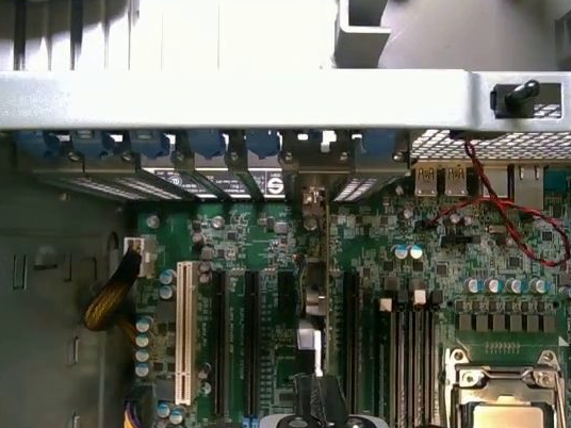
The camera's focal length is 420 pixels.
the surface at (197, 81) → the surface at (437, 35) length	22.9 cm.
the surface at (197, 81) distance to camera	11.7 cm.
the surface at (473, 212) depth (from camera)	26.3 cm.
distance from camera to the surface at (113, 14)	29.6 cm.
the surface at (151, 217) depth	26.6 cm.
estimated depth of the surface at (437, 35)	28.8 cm.
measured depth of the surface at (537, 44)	28.7 cm.
